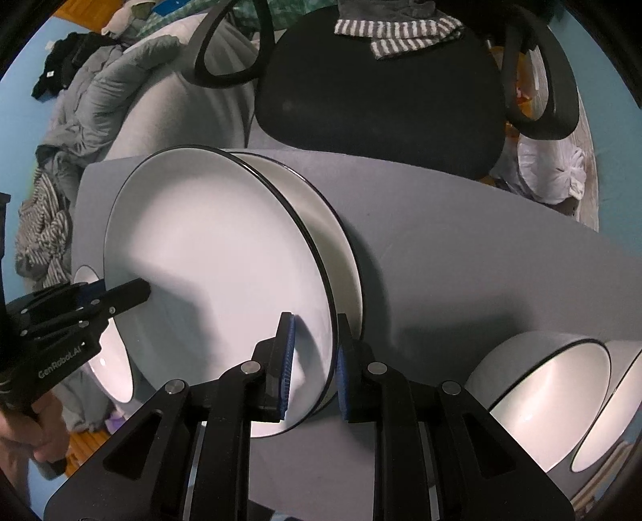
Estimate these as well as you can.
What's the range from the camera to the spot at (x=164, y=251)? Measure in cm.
15.0 cm.
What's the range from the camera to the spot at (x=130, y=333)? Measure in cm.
14.5 cm.
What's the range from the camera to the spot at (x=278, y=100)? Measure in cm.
38.2 cm.
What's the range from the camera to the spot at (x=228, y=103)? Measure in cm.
76.4 cm.
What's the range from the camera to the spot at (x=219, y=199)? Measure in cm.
12.1 cm.
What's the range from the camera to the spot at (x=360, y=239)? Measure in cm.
14.0 cm.
